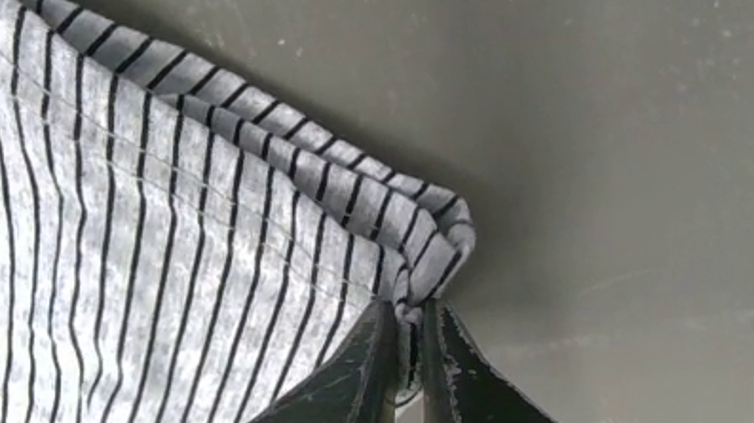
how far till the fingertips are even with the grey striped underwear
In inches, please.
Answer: 0.6 in
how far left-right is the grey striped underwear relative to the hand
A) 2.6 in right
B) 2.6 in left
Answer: B
